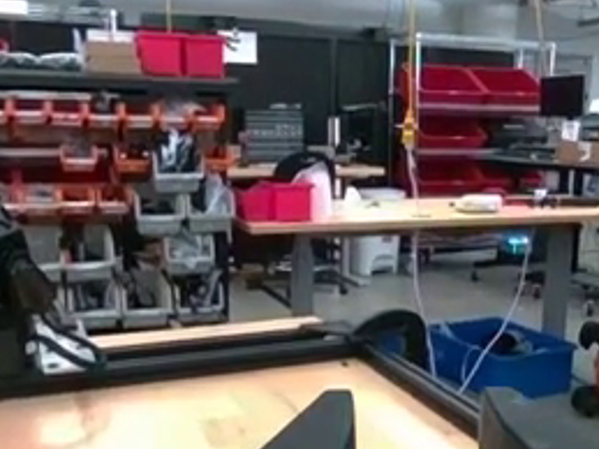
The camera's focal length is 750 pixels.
- farther target (pixel (220, 188), pixel (26, 318)): pixel (220, 188)
- farther target (pixel (262, 218), pixel (533, 38)): pixel (533, 38)
- farther target (pixel (329, 200), pixel (540, 297)): pixel (540, 297)
- range to pixel (132, 241) (centimeters): 228
- pixel (262, 218)–pixel (329, 200) distance (centimeters): 25
